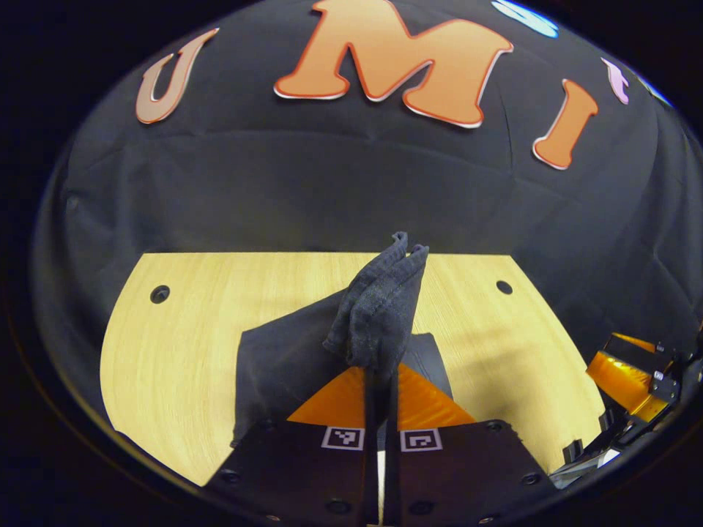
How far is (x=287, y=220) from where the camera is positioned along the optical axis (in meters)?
0.478

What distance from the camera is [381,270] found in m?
0.138

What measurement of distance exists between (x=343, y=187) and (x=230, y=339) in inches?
14.97

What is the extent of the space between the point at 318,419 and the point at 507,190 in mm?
581

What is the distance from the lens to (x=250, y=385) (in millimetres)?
289

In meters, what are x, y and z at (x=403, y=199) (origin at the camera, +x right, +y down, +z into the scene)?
(0.102, -0.149, 0.451)

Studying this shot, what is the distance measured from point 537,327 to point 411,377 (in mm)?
567

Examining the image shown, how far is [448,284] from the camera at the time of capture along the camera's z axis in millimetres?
538

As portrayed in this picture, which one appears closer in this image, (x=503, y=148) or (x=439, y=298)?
(x=503, y=148)

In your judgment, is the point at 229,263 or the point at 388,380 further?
the point at 229,263

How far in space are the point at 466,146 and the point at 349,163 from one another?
22.1 centimetres

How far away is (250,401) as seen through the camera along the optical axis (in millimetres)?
276

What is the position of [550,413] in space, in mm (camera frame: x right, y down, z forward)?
(409, 371, 256)

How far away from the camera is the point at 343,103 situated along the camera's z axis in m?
0.294

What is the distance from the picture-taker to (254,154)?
1.151 feet

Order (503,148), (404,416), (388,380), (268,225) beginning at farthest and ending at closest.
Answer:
(268,225) → (503,148) → (388,380) → (404,416)

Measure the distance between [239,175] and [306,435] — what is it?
45.2cm

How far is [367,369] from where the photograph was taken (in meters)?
0.127

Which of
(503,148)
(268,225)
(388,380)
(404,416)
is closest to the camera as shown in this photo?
(404,416)

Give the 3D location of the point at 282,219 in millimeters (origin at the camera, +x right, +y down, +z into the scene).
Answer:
(-148, -104, 474)

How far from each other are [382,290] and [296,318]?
11.72 inches

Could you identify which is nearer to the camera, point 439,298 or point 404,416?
point 404,416

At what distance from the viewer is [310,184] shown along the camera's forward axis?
41.6 cm
